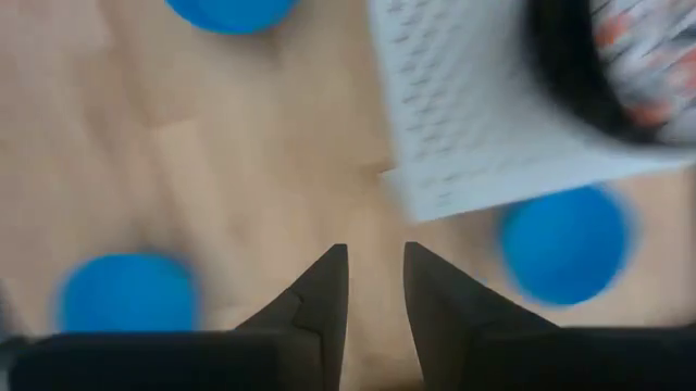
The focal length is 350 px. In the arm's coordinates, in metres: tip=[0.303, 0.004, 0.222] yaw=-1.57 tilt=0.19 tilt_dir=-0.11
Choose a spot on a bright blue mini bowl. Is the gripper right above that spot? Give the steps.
Bright blue mini bowl: pixel (128, 292)
Where the gripper would land: (351, 176)
Offset right in the picture ≈ -0.223 m
Offset up in the picture ≈ -0.116 m
Picture right, in the arm's axes = (cos(yaw), sin(yaw)) = (cos(-1.57), sin(-1.57)) = (0.001, -1.000)
Picture up, in the arm's axes = (-sin(yaw), cos(yaw)) = (1.000, 0.001)
Move = offset right * picture right + offset up * picture up = -0.223 * (0.001, -1.000) + (-0.116) * (1.000, 0.001) = (-0.116, 0.223) m
Target = tip + move = (0.303, 0.004) + (-0.116, 0.223) = (0.187, 0.227) m
Distance to move = sqrt((-0.116)^2 + 0.223^2) = 0.251 m
Lined up (within 0.02 m)? 0.251 >= 0.02, so no
